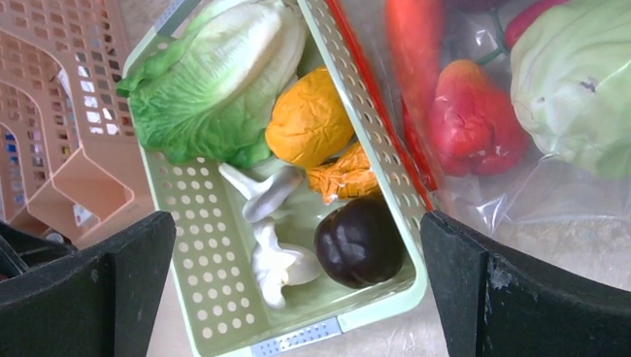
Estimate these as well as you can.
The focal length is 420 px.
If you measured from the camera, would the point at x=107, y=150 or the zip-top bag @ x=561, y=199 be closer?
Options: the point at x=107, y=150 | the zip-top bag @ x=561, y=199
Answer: the zip-top bag @ x=561, y=199
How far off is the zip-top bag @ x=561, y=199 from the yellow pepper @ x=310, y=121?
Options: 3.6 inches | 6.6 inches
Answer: 6.6 inches
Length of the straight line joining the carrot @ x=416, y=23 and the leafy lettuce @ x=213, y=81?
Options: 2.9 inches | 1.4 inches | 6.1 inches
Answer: 6.1 inches
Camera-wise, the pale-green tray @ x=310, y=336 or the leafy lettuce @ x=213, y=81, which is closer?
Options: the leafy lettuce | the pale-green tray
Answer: the pale-green tray
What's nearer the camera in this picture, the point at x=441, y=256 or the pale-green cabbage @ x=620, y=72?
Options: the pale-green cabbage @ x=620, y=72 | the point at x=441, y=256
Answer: the point at x=441, y=256
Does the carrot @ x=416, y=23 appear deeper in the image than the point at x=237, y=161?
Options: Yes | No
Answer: No
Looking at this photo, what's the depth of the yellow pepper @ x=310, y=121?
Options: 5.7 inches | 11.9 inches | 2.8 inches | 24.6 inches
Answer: 11.9 inches
